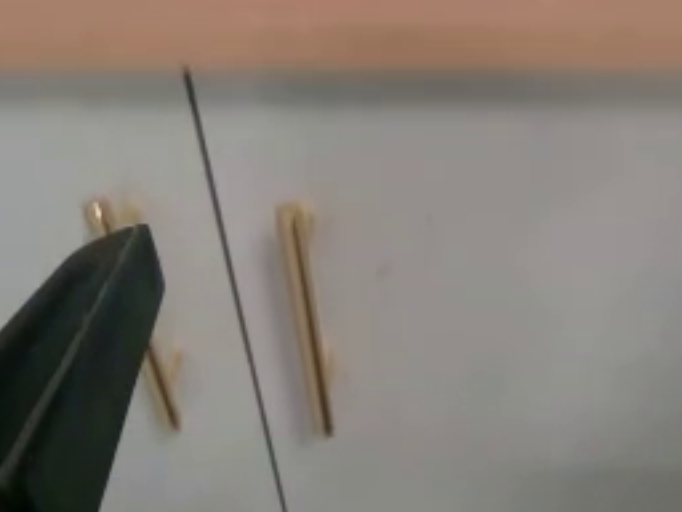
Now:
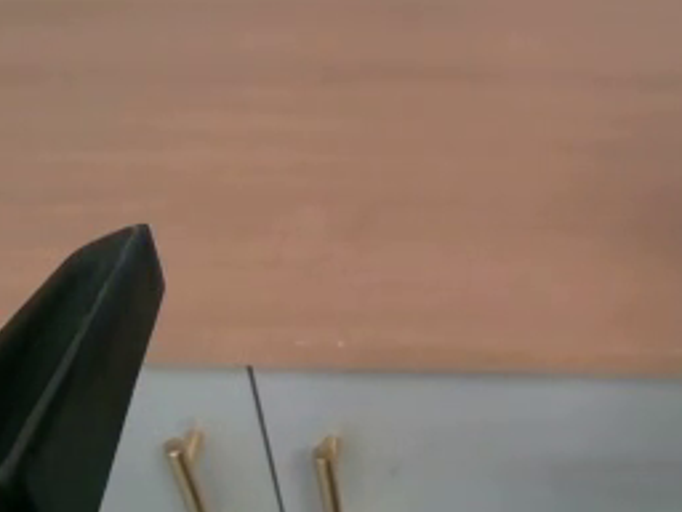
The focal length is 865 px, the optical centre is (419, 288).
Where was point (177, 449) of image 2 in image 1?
[103, 208]
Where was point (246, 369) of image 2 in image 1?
[183, 76]
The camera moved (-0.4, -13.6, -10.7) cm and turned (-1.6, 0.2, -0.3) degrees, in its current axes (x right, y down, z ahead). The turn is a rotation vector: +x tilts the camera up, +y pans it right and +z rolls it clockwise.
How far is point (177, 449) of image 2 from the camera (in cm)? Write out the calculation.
Match in image 1: (103, 208)
Lens distortion: small
Corrected for the turn = (103, 208) rotated by (1.6, -0.2, 0.3) degrees = (99, 182)
Shift in y = 182 - 449 = -267 px
Pixels from centre = 182 - 288 = -106 px
Depth = (focal length · move down - pixels from centre · move ahead) / shift = (865 · (-13.6) - (-106) · (-10.7)) / (-267) = (-11764 - 1134.2) / (-267) = -12898.2 / (-267) = 48.3 cm
